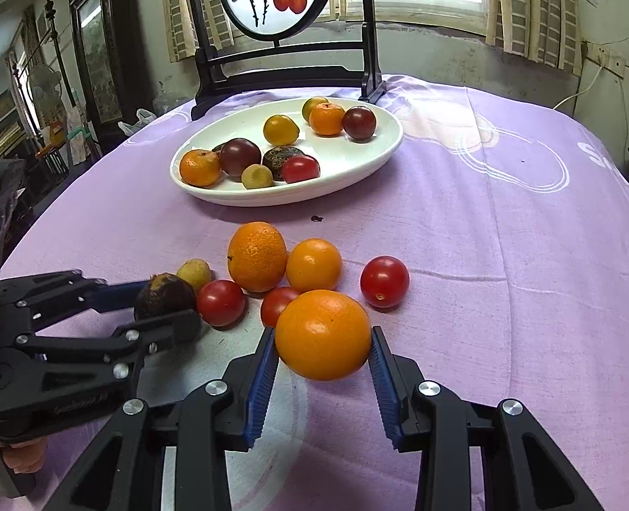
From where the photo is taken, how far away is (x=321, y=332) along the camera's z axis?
10.2 centimetres

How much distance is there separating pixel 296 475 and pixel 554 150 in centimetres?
44.3

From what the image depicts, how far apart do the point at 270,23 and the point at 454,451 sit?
0.574 metres

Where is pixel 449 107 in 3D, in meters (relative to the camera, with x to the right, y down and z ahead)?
(0.202, -0.226, 0.357)

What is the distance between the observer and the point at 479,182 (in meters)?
0.239

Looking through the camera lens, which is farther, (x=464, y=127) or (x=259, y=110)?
(x=259, y=110)

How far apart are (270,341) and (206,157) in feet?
0.701

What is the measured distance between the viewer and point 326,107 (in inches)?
12.08

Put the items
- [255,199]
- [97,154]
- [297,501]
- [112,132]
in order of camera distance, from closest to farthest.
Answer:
[297,501] → [255,199] → [112,132] → [97,154]

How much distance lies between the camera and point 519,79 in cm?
66.6

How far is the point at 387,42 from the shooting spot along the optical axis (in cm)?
79.6

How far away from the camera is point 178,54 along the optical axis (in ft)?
2.816

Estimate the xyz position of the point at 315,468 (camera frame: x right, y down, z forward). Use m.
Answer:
(0.000, 0.101, 0.109)

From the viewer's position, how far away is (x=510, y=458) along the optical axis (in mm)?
44

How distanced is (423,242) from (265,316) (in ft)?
0.409

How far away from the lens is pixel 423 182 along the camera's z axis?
0.814ft

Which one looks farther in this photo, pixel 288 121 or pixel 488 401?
pixel 288 121

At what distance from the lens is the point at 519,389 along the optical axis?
115 millimetres

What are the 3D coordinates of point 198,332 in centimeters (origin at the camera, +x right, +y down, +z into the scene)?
(-6.9, 4.6, 15.7)

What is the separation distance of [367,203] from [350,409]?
0.541ft

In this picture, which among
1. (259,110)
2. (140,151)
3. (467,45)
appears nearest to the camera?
(259,110)

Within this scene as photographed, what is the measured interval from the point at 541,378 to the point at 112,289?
0.874 feet
